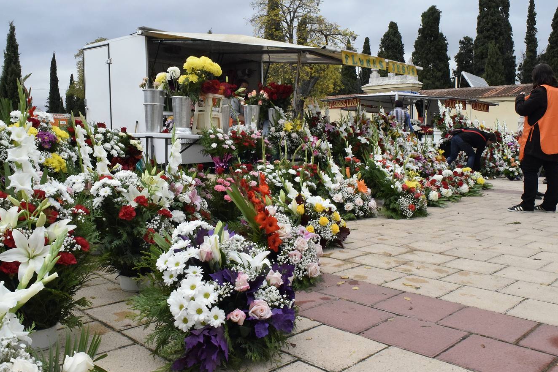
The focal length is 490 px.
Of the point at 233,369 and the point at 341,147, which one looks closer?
the point at 233,369

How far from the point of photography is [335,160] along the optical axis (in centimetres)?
805

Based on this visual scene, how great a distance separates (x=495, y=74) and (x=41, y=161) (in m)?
40.1

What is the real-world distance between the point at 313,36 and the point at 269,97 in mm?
22905

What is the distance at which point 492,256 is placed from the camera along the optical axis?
437 centimetres

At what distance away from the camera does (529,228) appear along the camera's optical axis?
224 inches

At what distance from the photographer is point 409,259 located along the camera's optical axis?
4267mm

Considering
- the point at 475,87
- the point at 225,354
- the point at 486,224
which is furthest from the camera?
the point at 475,87

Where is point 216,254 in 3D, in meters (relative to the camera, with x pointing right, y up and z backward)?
(-0.30, -0.33, -2.36)

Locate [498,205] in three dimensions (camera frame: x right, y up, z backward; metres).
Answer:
(3.36, -0.30, -7.50)

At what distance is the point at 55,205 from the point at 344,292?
1924 millimetres

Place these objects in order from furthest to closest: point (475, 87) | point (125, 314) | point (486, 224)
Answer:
point (475, 87) → point (486, 224) → point (125, 314)

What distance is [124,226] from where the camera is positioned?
3.08 m

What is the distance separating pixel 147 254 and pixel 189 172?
1.08 metres

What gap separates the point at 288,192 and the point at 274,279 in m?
1.90

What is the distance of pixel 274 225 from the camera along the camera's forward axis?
3.06 metres

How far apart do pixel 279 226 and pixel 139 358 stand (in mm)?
1178

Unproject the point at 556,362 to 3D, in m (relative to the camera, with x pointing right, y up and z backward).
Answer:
(1.30, -0.83, -2.28)

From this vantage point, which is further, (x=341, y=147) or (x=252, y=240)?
(x=341, y=147)

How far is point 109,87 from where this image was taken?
914 cm

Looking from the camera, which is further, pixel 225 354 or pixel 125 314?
pixel 125 314

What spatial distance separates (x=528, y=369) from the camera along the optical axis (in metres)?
2.21

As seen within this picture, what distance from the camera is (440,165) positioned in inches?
365
